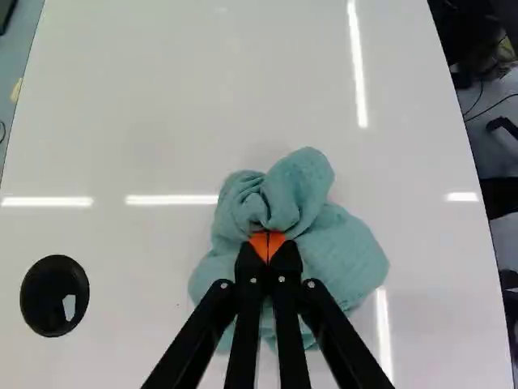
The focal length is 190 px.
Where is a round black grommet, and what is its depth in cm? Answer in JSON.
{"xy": [54, 293], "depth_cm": 19.8}
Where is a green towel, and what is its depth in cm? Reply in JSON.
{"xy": [252, 192], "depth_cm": 17.7}
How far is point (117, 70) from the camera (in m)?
0.248
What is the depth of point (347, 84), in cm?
24.8
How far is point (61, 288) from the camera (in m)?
0.200
